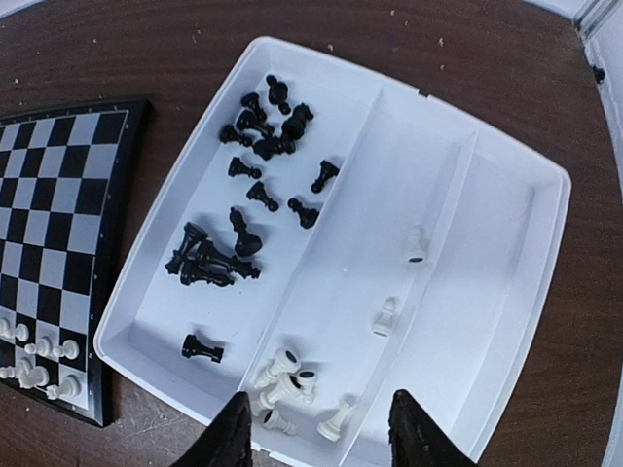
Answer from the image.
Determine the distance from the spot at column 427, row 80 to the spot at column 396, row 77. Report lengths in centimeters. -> 3.0
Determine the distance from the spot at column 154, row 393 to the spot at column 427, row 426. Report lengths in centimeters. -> 18.0
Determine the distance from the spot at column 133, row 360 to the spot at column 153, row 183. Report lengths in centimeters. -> 14.1
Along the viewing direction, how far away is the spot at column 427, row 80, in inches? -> 10.6
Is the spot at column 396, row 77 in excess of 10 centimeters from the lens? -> Yes.
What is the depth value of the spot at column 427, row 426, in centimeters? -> 6.8
